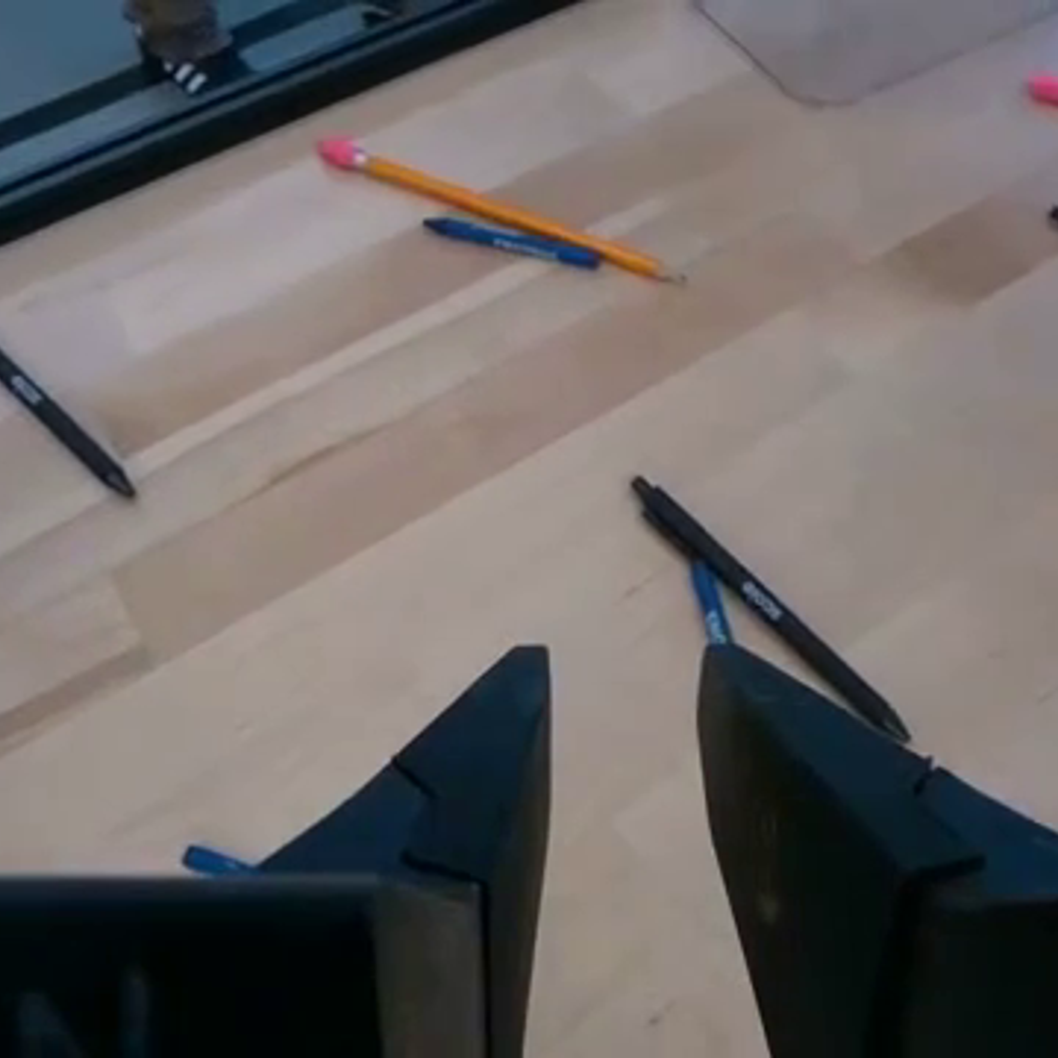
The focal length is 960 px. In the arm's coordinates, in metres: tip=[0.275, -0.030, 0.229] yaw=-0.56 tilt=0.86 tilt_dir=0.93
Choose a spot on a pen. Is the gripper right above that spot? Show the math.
Pen: pixel (709, 601)
Where the gripper would land: (494, 944)
Error right in the picture ≈ 0.083 m
Error up in the picture ≈ 0.124 m
Picture right, in the arm's axes = (cos(yaw), sin(yaw)) = (cos(-0.56), sin(-0.56)) = (0.847, -0.531)
Picture up, in the arm's axes = (-sin(yaw), cos(yaw)) = (0.531, 0.847)
Move = error right · picture right + error up · picture up = 0.083 · (0.847, -0.531) + 0.124 · (0.531, 0.847) = (0.136, 0.061) m
Goal = tip + move = (0.275, -0.030) + (0.136, 0.061) = (0.411, 0.031) m
Length of the move = √(0.136² + 0.061²) = 0.149 m
Lined up (within 0.02 m)? 0.149 ≥ 0.02, so no
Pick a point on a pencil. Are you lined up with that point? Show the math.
Pencil: pixel (586, 245)
Where the gripper would land: (494, 944)
Error right in the picture ≈ 0.040 m
Error up in the picture ≈ 0.311 m
Picture right, in the arm's axes = (cos(yaw), sin(yaw)) = (cos(-0.56), sin(-0.56)) = (0.847, -0.531)
Picture up, in the arm's axes = (-sin(yaw), cos(yaw)) = (0.531, 0.847)
Move = error right · picture right + error up · picture up = 0.040 · (0.847, -0.531) + 0.311 · (0.531, 0.847) = (0.199, 0.242) m
Goal = tip + move = (0.275, -0.030) + (0.199, 0.242) = (0.474, 0.212) m
Length of the move = √(0.199² + 0.242²) = 0.313 m
Lined up (within 0.02 m)? 0.313 ≥ 0.02, so no
